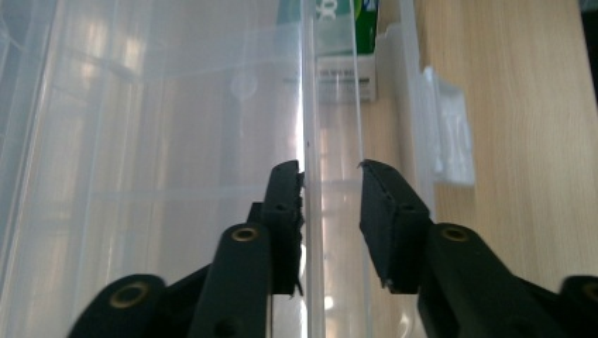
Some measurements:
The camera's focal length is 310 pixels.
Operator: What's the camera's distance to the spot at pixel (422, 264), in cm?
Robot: about 7.6 cm
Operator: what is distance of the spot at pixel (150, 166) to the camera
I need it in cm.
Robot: about 26.8 cm
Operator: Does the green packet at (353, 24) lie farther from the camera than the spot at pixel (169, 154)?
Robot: no
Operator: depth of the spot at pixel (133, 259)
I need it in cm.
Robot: about 25.3 cm
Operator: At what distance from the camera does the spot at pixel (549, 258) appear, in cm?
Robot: about 22.3 cm
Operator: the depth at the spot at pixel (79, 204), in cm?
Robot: about 25.3 cm
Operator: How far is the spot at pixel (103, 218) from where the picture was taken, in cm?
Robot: about 25.6 cm
